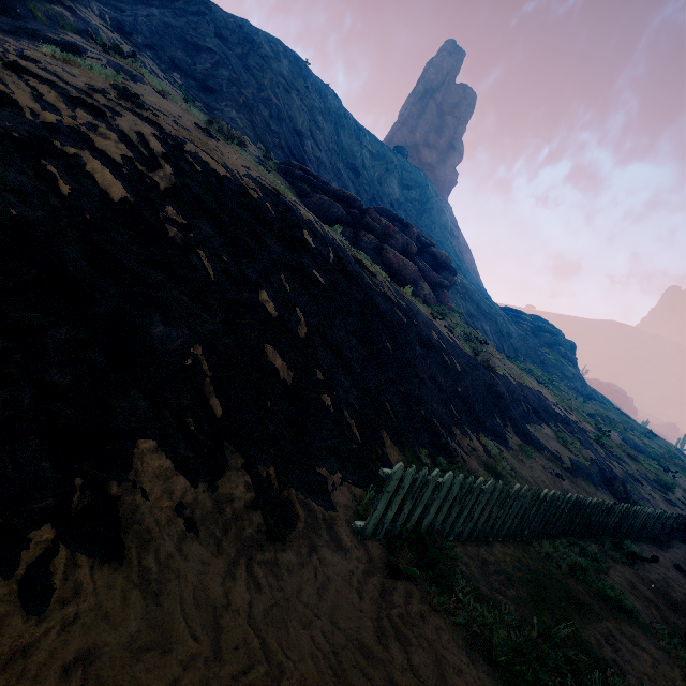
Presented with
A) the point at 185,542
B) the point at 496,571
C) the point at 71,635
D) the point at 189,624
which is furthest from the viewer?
the point at 496,571

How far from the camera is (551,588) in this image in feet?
16.2

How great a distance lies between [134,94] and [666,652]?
44.6 ft

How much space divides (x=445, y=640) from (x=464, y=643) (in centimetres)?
24

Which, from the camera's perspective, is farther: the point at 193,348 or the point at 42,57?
the point at 42,57

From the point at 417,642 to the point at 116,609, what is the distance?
2458 millimetres

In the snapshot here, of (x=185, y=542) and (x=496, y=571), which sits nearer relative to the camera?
(x=185, y=542)

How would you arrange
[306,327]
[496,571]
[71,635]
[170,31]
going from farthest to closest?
1. [170,31]
2. [306,327]
3. [496,571]
4. [71,635]

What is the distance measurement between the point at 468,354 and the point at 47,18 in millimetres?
19783

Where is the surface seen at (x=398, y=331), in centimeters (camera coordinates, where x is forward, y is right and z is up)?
(1012, 163, 33)

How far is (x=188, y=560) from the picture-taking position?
2.59 m

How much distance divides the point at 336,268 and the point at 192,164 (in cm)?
380

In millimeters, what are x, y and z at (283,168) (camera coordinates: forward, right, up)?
(18656, -3236, 9474)

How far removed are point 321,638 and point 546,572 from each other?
450 centimetres

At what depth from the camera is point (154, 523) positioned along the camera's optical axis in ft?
8.50

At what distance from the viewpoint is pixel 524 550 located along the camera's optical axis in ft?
18.9

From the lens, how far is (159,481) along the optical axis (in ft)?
9.23

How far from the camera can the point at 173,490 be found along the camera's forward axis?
285 centimetres

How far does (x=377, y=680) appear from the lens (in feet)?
8.38

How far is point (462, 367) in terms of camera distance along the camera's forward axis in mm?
13164

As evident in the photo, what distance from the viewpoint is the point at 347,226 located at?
17.5 meters

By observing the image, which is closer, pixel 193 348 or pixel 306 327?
pixel 193 348

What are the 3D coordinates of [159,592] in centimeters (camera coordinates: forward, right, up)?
(234, -125, -170)
